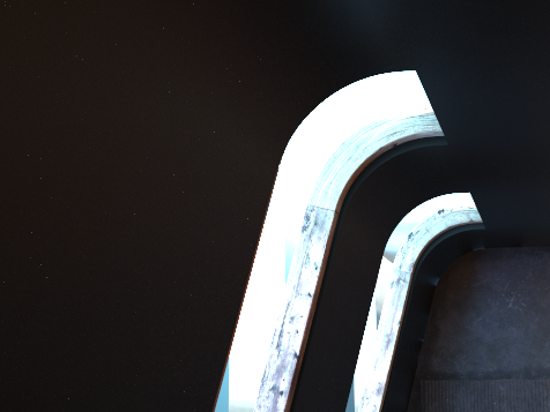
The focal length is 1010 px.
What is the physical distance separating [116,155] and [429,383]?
792 cm

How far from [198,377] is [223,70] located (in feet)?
4.37

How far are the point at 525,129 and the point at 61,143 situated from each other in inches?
136

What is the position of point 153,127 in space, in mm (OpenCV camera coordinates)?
(-397, -258, 3310)

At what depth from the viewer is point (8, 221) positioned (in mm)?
2636

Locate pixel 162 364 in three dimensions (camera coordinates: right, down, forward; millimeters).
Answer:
(-417, 582, 3864)

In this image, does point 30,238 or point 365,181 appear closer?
point 30,238

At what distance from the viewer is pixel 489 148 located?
6.05 m

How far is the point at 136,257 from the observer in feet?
11.3

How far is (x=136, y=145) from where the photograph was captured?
323cm

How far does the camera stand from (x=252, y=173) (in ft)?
14.2

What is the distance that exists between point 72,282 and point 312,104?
1868mm

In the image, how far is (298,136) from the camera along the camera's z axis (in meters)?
7.96

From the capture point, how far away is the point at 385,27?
4.02m

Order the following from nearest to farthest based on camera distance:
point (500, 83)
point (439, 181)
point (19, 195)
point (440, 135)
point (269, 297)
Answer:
point (19, 195)
point (500, 83)
point (440, 135)
point (439, 181)
point (269, 297)

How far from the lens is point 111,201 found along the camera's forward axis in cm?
316

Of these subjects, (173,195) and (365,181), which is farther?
(365,181)

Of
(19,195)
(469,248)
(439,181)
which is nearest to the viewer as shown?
(19,195)

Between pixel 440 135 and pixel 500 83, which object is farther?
pixel 440 135

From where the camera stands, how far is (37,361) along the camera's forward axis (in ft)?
9.70

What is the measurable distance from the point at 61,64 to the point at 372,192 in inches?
154

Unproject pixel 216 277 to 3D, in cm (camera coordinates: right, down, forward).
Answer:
(-24, 29, 421)

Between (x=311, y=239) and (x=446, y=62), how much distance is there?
71.8 inches
